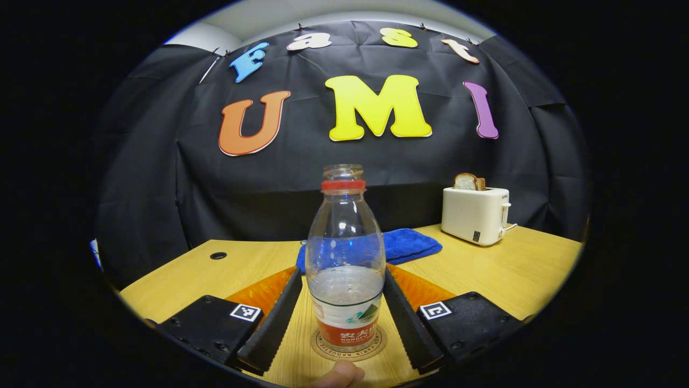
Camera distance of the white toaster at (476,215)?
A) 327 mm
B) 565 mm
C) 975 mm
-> A
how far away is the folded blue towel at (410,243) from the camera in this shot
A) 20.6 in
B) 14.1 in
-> B
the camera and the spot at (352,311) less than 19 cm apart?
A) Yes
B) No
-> A
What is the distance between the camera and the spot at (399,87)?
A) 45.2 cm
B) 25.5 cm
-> A
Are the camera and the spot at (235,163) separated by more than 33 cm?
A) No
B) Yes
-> B
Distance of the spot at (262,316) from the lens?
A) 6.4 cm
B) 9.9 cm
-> A
